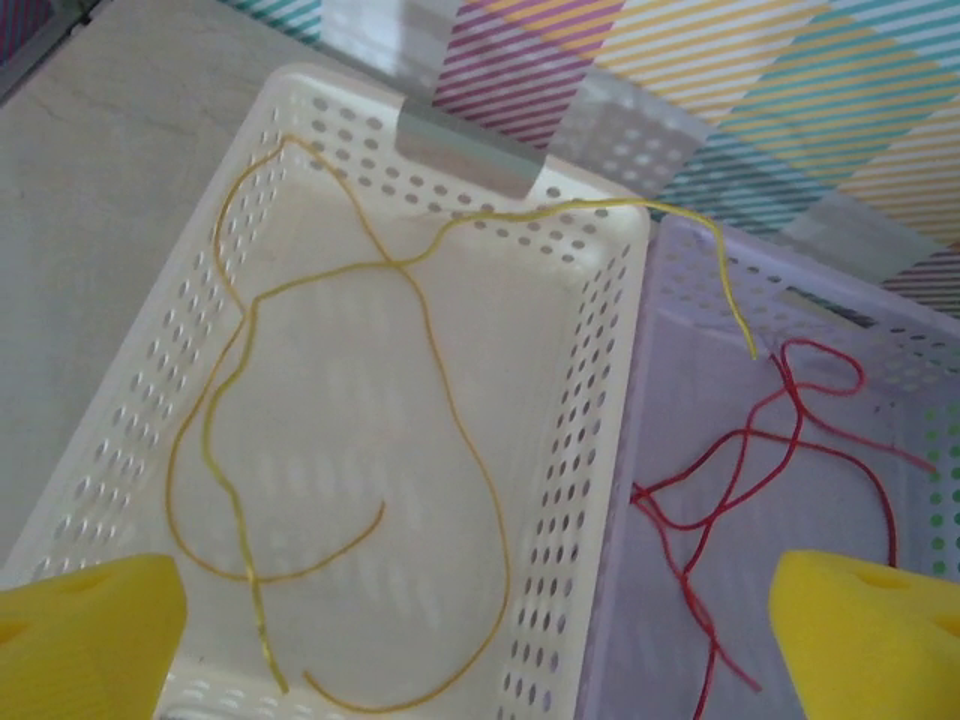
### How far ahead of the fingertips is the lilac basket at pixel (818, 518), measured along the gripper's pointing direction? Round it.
22 cm

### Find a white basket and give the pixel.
(600, 375)

